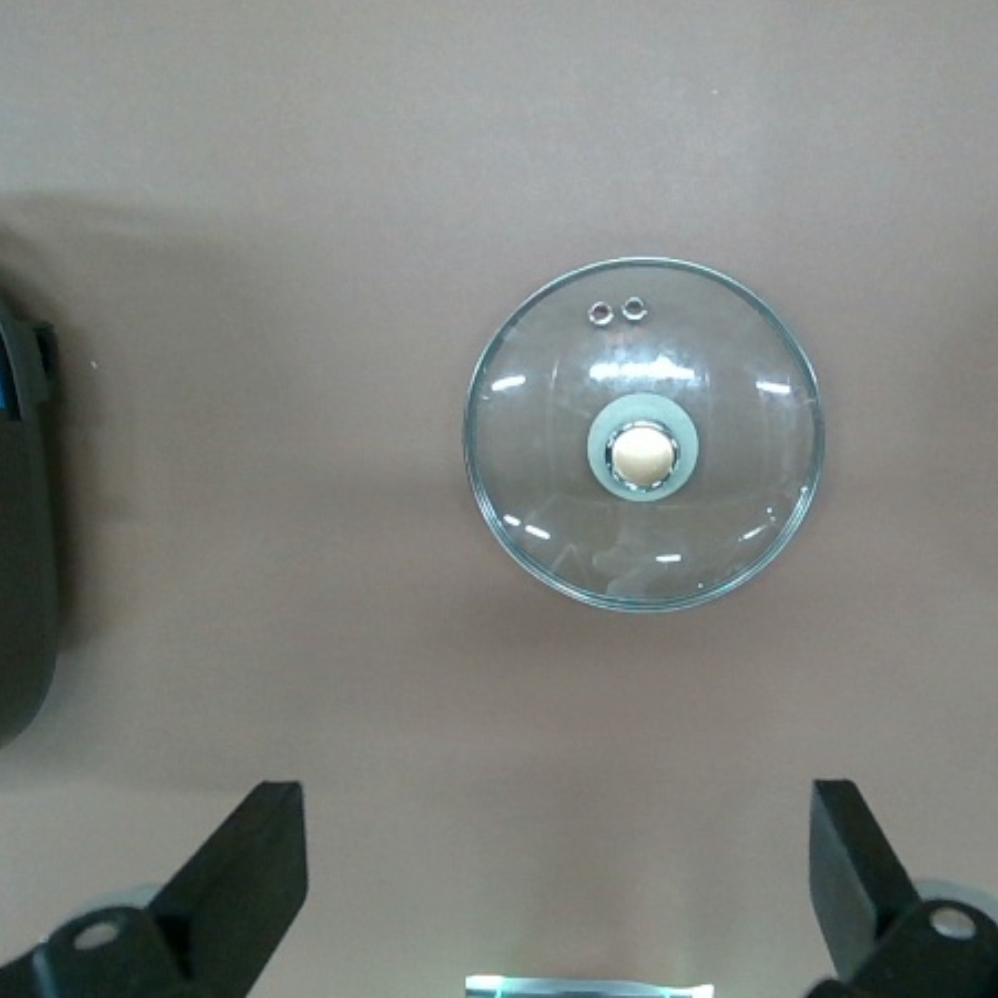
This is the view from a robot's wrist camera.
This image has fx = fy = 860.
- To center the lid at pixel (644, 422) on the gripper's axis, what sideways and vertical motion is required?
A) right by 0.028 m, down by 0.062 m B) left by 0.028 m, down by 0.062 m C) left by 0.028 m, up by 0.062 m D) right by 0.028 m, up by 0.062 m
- D)
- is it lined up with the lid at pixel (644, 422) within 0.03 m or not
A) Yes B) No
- B)
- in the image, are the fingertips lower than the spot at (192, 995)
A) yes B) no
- B)
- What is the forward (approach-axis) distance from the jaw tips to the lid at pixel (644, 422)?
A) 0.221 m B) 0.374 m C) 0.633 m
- B)
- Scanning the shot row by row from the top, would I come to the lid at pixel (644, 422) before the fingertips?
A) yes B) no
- A)
